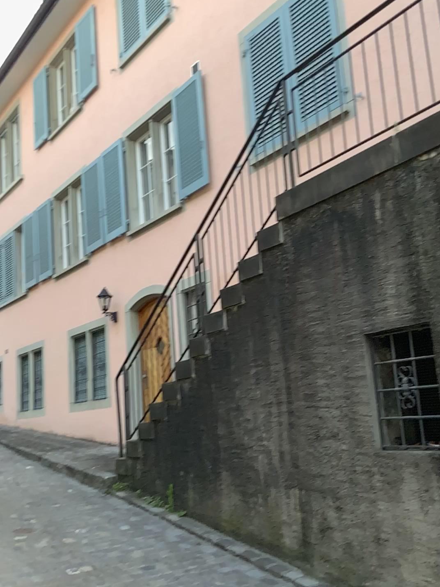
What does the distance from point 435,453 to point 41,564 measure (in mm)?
2884

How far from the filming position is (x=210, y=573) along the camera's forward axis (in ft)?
14.9

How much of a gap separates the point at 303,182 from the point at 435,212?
4.07ft

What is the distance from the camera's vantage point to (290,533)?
4738 millimetres

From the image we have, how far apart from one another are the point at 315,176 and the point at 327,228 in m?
0.43

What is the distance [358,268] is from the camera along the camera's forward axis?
4.28 m

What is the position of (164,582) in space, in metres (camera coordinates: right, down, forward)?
(-0.37, 1.92, 4.33)

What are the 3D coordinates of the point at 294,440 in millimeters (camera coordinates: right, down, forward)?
(537, 1071, 4759)

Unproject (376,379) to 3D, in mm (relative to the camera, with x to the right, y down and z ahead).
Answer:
(1022, 558, 4268)

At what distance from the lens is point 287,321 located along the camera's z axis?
487 cm

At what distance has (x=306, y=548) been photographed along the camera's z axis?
15.1 ft

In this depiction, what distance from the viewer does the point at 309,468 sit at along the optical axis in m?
4.61

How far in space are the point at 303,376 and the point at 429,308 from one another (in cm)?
122

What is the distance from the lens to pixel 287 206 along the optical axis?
16.0ft

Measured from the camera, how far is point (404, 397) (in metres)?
4.12

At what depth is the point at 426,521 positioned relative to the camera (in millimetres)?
3731
